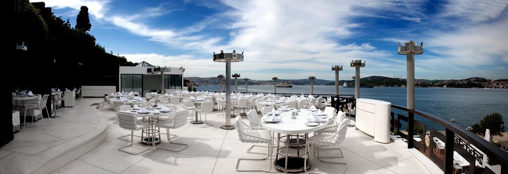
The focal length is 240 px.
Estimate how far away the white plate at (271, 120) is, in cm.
400.8
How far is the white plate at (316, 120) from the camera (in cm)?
399.5
